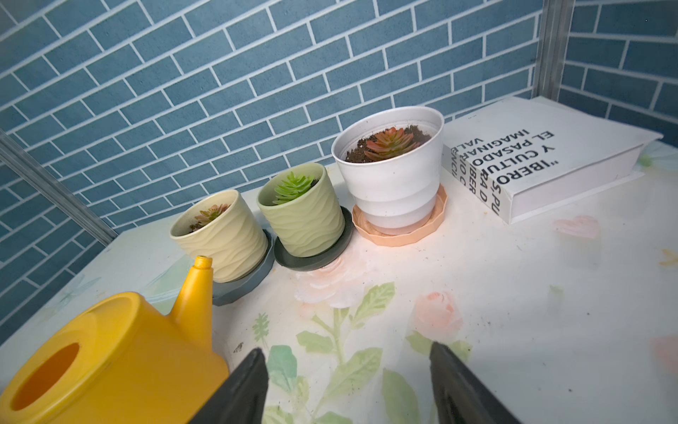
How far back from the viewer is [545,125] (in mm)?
336

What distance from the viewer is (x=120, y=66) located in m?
0.501

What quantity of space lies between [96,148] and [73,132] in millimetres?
49

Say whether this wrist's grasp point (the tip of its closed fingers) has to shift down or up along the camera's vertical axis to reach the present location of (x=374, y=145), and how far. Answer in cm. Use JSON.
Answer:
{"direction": "up", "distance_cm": 13.9}

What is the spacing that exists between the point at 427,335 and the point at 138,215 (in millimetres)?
876

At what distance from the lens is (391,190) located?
263 mm

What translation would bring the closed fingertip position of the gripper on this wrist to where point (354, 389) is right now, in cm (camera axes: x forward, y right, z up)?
(11.7, 1.0, -9.0)

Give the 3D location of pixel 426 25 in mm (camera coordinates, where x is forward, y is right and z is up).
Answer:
(463, 164, 354)

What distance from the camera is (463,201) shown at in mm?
344

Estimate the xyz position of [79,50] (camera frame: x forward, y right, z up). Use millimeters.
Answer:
(484, -534, 321)

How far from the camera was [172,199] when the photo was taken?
697 mm

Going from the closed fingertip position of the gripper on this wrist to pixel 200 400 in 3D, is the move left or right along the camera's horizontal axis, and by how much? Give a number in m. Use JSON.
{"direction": "left", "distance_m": 0.123}

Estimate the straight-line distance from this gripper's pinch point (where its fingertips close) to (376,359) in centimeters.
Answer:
15.1

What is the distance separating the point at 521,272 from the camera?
240 mm

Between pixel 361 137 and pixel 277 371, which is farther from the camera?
pixel 361 137

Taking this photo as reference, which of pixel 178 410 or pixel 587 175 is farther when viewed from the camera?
pixel 587 175

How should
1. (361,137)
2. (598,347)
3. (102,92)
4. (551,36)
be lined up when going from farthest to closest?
(102,92)
(551,36)
(361,137)
(598,347)

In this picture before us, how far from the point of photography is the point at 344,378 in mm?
221

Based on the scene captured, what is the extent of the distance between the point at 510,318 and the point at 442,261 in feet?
0.271

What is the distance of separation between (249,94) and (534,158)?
21.44 inches

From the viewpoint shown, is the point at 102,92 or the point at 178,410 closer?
the point at 178,410

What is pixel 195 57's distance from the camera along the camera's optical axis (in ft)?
1.627

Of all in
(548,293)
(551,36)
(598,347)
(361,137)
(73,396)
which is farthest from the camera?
(551,36)

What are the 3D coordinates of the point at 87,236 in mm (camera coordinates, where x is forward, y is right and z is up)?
(689, -740, -44)

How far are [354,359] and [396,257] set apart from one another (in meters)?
0.125

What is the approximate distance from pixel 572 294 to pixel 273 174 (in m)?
0.621

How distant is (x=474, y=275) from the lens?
25.4 centimetres
